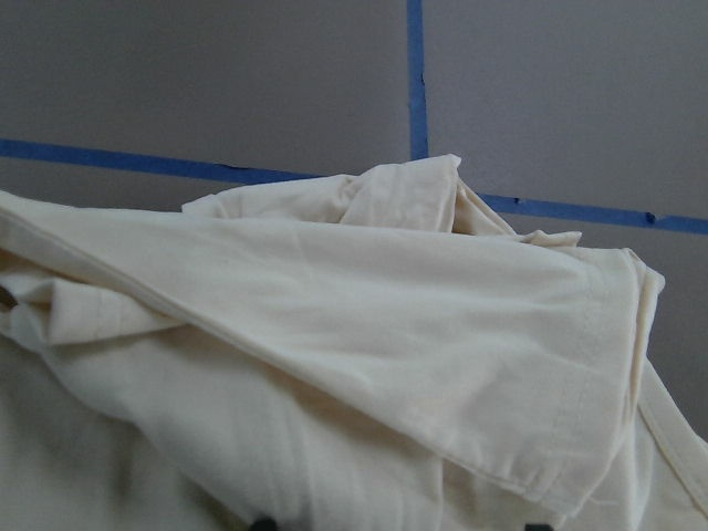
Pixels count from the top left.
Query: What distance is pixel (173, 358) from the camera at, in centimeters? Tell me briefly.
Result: The camera is separated from pixel (173, 358) by 17.9 cm.
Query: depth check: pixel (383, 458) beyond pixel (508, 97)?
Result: No.
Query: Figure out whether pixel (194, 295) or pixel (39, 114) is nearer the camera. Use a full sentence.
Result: Of the two, pixel (39, 114) and pixel (194, 295), the one nearest the camera is pixel (194, 295).
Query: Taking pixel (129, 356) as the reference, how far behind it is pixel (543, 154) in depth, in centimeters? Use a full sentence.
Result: The distance from the camera to pixel (543, 154) minus the distance to pixel (129, 356) comes out to 11.2 cm.
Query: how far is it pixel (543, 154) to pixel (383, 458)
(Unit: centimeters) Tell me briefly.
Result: Going straight from pixel (543, 154) to pixel (383, 458) covers 20.1 cm.
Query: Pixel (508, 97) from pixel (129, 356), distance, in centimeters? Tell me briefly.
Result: The 3D distance between pixel (508, 97) and pixel (129, 356) comes to 25.1 cm.
